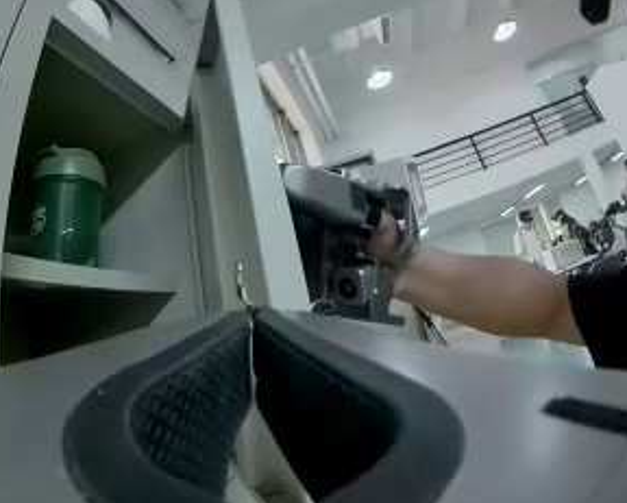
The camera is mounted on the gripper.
Q1. Tell me which of the spot at pixel (109, 258) and the green jar at (68, 205) sits nearer to the lens.
A1. green jar at (68, 205)

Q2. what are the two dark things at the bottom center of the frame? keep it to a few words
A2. textured gripper fingers

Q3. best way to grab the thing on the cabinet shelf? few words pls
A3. grip around its sides, keep upright

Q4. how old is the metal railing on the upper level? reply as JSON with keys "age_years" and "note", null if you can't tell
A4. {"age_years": null, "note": "can't tell the railing's age from a photo"}

